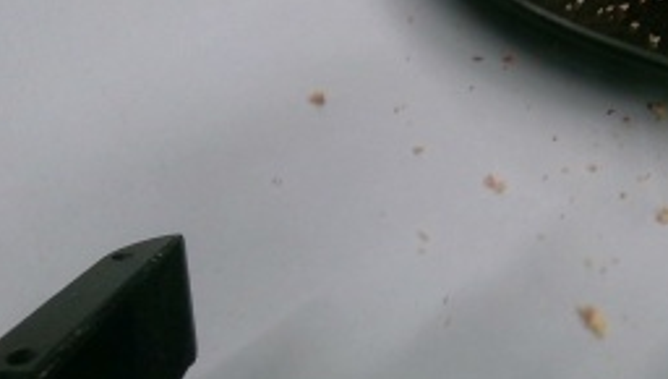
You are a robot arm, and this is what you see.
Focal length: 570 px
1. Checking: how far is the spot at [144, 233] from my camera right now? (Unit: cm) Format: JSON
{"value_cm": 14.1}
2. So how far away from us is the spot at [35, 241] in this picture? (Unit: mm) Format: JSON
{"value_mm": 140}
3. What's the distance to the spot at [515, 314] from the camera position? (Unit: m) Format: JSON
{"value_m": 0.126}
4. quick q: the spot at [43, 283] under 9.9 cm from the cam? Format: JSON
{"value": false}
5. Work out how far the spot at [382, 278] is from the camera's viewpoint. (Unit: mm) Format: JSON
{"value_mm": 132}
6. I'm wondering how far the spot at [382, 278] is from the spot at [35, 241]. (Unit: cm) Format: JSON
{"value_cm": 8.3}
